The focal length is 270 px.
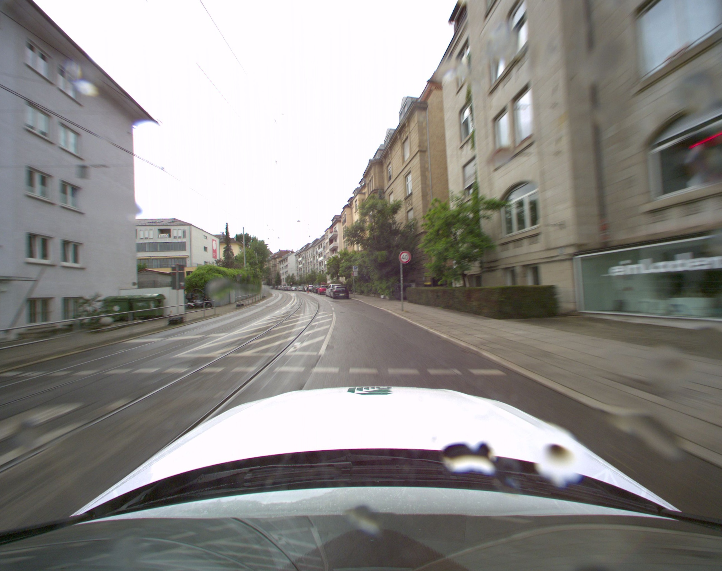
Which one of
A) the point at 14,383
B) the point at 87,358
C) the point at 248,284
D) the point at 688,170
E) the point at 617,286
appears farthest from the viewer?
the point at 248,284

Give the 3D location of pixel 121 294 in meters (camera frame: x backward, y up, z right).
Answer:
(-16.10, -0.59, -14.55)

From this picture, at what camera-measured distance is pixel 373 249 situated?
80.5ft

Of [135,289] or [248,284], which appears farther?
[248,284]

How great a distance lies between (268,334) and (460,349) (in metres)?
6.72

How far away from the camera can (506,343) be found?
6.20 metres

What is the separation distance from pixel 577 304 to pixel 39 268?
846 inches

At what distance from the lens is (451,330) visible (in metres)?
8.29

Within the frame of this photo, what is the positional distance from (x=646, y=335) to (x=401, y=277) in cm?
1888

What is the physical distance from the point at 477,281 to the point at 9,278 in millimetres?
22129

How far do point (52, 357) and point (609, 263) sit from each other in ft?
56.7

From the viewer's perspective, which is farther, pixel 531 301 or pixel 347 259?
pixel 347 259

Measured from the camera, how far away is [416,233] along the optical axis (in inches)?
1030

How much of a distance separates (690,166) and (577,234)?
7475 millimetres

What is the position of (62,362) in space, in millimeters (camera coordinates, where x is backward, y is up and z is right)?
(-7272, -2093, -8180)

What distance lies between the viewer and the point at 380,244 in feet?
86.0

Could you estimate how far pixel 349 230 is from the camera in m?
26.2

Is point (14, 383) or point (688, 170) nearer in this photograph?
point (688, 170)

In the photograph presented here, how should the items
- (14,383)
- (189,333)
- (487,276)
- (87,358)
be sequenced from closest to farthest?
1. (14,383)
2. (87,358)
3. (189,333)
4. (487,276)

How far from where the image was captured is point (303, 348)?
22.8 feet

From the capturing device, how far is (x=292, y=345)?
24.4ft

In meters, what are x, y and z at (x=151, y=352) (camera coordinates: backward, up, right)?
(-7.89, -1.98, -6.25)

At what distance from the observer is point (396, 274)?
24.1m
